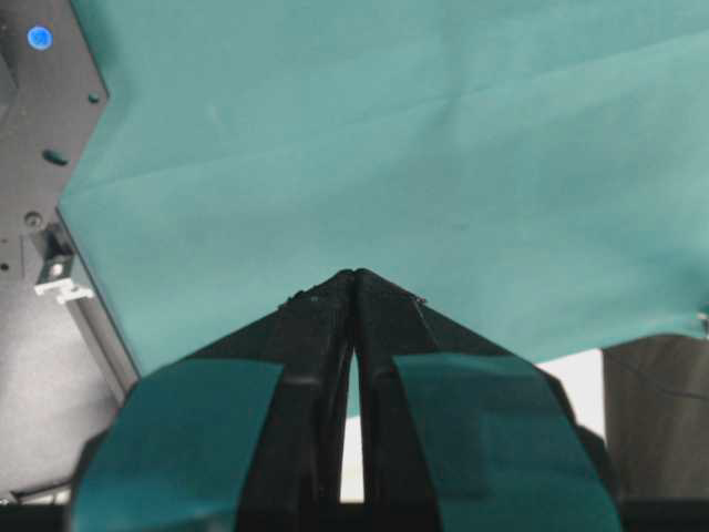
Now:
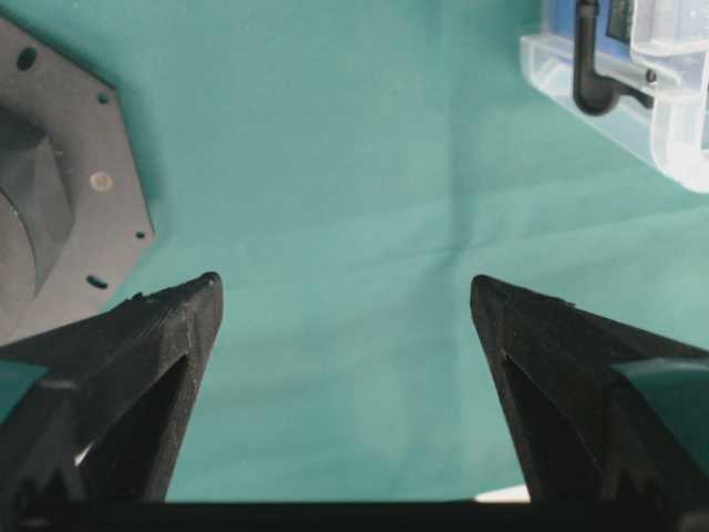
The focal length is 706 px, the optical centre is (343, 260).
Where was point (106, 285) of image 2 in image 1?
[67, 162]
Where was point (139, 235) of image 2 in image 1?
[92, 100]
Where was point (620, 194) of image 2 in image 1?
[637, 16]
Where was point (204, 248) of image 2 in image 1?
[170, 114]
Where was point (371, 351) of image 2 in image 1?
[370, 222]
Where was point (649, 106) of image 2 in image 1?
out of view
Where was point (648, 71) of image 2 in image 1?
out of view
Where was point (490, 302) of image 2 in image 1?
on the gripper
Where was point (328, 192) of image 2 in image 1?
[301, 36]
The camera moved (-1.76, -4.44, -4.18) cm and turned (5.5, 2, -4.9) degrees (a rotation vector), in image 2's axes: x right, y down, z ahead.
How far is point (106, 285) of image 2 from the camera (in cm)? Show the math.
In image 1: (67, 162)
Lens distortion: small
With the camera's turn undone = (67, 162) rotated by (-5.5, -2, 4.9) degrees = (48, 205)
Disparity in y = 205 - 285 = -80 px
Pixels from centre = 205 - 260 = -55 px
Depth = (focal length * move down - pixels from centre * move ahead) / disparity = (706 * (-4.44) - (-55) * (-4.18)) / (-80) = (-3134.64 - 229.9) / (-80) = -3364.54 / (-80) = 42.1 cm
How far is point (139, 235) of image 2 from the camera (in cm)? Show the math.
In image 1: (92, 100)
Lens distortion: small
With the camera's turn undone = (92, 100) rotated by (-5.5, -2, 4.9) degrees = (81, 147)
Disparity in y = 147 - 235 = -88 px
Pixels from centre = 147 - 260 = -113 px
Depth = (focal length * move down - pixels from centre * move ahead) / disparity = (706 * (-4.44) - (-113) * (-4.18)) / (-88) = (-3134.64 - 472.34) / (-88) = -3606.98 / (-88) = 41.0 cm
